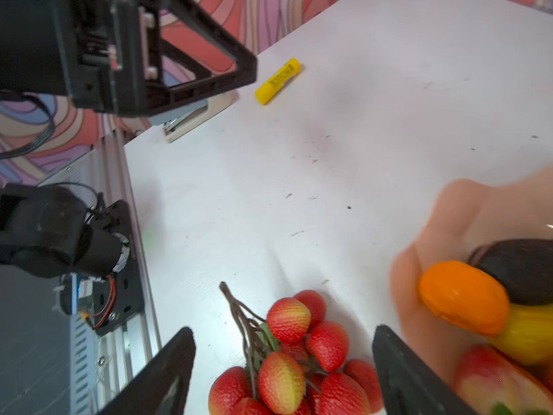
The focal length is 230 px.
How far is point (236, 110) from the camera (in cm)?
44.7
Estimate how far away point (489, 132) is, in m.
0.29
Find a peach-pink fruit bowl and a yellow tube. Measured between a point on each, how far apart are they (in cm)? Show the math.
Peach-pink fruit bowl: at (465, 201), depth ≈ 21.9 cm
Yellow tube: at (277, 80), depth ≈ 41.8 cm
Difference across the image ≈ 27.4 cm
Depth difference = 41.8 - 21.9 = 19.9 cm
Straight-line distance = √(difference across the image² + depth difference²) = √(27.4² + 19.9²) = 33.9 cm
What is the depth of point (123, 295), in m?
0.33
